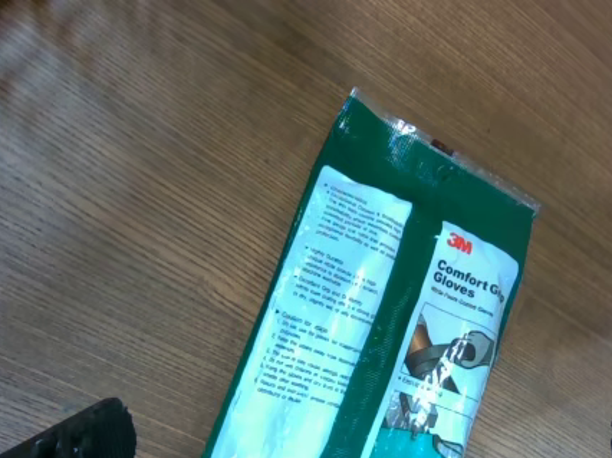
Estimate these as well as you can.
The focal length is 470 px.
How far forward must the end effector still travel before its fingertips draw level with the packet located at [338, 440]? 9.0 cm ahead.
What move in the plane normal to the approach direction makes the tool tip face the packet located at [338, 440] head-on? Move the gripper 1.7 cm left and 10.2 cm down.
